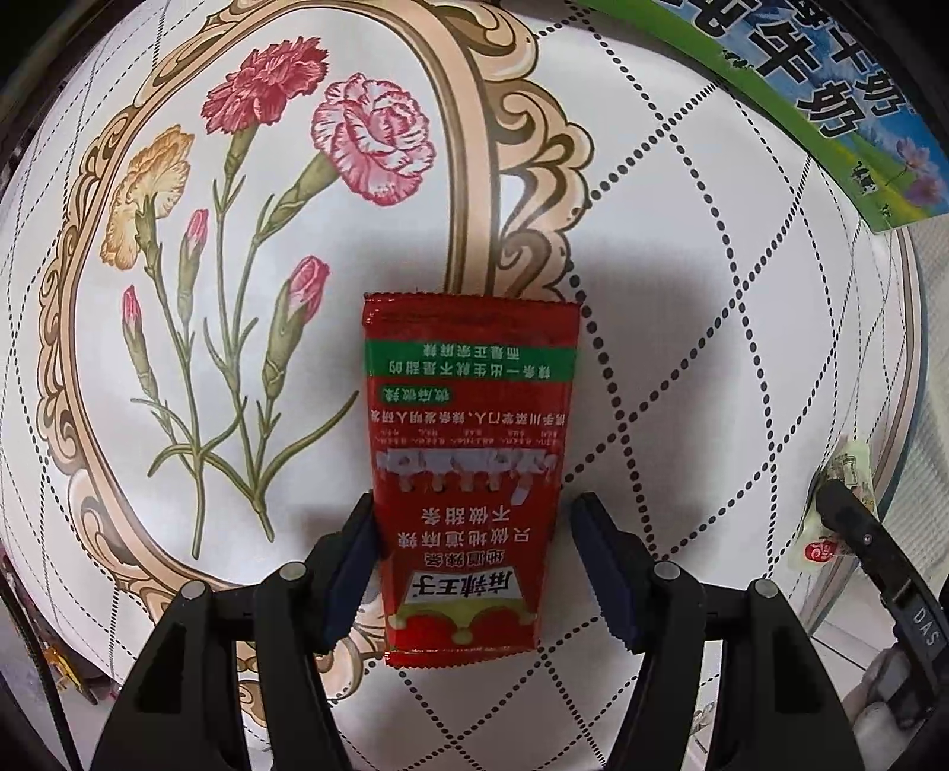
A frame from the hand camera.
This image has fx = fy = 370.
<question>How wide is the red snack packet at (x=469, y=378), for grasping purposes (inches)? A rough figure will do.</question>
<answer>I'd put it at 2 in.</answer>
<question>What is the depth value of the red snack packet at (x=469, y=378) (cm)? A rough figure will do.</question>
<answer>Maybe 9 cm.</answer>
